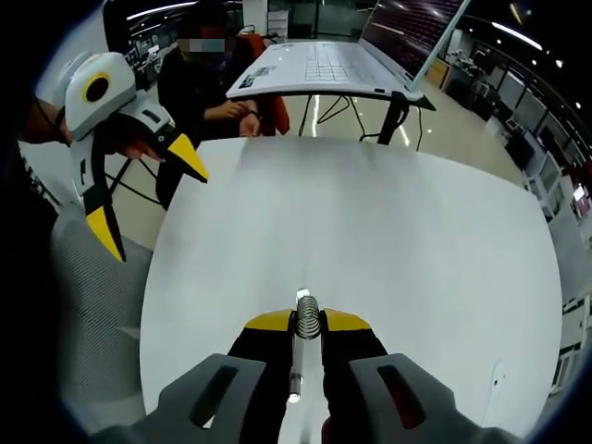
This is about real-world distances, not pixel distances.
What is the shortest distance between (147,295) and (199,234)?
12.7cm

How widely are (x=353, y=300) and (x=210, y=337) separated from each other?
0.18m

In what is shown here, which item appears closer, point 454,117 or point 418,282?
point 418,282

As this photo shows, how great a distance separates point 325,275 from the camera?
0.23m

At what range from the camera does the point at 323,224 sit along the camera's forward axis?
0.26 meters

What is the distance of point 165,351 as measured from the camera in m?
0.17

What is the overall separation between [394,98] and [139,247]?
41.7cm

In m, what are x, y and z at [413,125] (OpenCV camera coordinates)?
(1.253, -1.155, 1.775)

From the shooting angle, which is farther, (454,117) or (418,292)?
(454,117)

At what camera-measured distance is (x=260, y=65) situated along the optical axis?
0.25 metres

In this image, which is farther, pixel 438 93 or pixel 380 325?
pixel 438 93

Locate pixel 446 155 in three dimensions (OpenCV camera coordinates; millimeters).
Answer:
(1504, -740, 1566)

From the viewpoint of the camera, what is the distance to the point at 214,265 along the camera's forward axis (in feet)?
0.76

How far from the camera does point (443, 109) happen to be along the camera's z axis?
7.192 feet

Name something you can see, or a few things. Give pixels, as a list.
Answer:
- seated person (216, 88)

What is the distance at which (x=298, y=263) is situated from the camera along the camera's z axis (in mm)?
237

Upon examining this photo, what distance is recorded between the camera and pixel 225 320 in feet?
0.66

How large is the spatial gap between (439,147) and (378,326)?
2.21 meters
